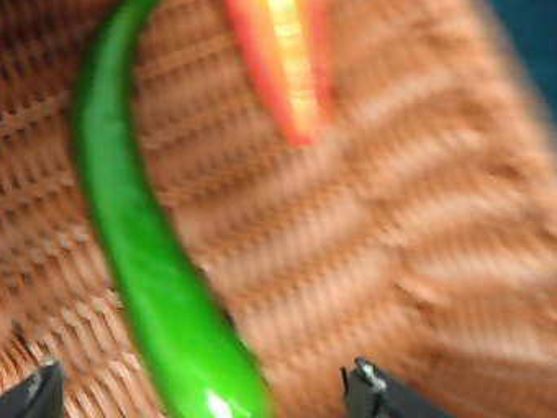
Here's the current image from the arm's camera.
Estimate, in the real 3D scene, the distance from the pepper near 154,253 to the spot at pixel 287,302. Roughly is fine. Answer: The estimated distance from the spot at pixel 287,302 to the pepper near 154,253 is 6 cm.
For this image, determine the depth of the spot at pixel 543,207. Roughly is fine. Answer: The depth of the spot at pixel 543,207 is 23 cm.
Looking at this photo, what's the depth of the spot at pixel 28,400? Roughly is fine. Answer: The range from the camera to the spot at pixel 28,400 is 11 cm.
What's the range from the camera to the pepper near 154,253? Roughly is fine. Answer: From the viewpoint of this photo, the pepper near 154,253 is 22 cm away.
